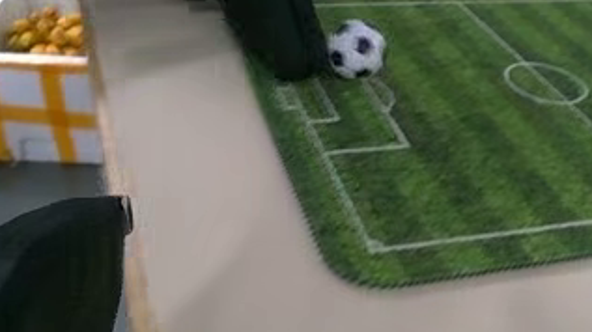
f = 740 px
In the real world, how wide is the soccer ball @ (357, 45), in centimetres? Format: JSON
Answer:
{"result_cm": 2.1}
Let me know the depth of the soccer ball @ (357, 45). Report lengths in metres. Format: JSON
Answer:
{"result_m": 0.283}
